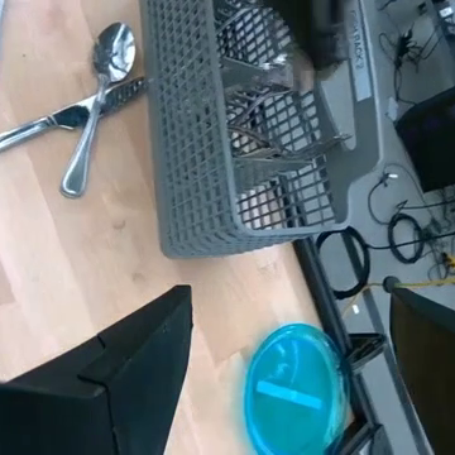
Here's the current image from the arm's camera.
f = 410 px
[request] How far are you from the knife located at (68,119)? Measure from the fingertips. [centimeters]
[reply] roughly 33.3 cm
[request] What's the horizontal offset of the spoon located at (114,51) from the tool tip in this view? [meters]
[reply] It comes to 0.146 m left.
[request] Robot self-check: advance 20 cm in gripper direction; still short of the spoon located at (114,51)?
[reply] Yep.
